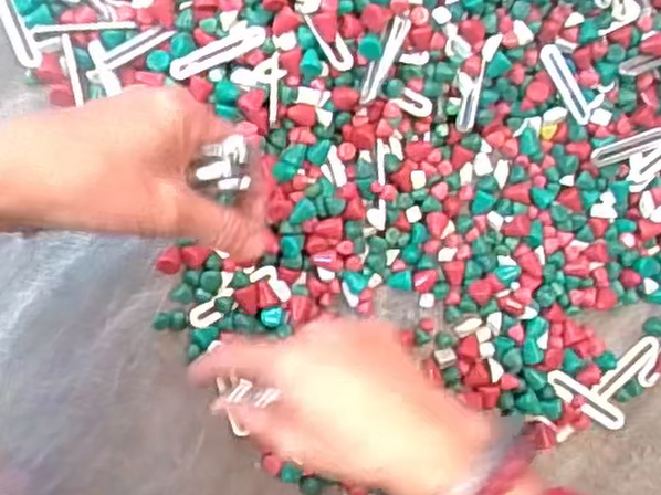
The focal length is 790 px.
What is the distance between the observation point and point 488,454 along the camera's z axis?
33.9 cm

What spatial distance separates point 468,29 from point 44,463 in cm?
33.5

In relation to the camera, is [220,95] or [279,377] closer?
[279,377]

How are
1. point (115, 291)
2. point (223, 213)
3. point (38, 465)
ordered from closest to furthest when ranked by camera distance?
1. point (223, 213)
2. point (38, 465)
3. point (115, 291)

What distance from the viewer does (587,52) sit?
0.481m

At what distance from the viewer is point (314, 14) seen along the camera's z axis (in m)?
0.452

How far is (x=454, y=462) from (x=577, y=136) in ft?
0.803

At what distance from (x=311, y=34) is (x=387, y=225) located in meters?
0.123

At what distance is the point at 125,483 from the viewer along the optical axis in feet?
1.459

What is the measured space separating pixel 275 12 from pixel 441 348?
22.8cm

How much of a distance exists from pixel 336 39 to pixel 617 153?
20.0 cm

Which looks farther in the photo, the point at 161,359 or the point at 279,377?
the point at 161,359

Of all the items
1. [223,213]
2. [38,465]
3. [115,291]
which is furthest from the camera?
[115,291]

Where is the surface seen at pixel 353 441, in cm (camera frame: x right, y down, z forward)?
(1.0, 8.7, 35.7)

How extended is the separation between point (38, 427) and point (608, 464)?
0.344 metres

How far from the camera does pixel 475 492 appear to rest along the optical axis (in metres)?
0.331

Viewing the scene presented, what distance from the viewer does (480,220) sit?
1.641 feet

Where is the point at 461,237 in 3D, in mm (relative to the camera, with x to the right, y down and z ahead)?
(84, -7, 499)

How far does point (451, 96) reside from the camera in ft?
1.601

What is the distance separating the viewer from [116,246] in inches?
18.21

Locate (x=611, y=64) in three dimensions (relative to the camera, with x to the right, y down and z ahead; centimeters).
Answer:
(17.8, -11.6, 48.6)

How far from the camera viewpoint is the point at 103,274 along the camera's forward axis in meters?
0.457

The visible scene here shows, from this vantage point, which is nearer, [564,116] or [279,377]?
[279,377]
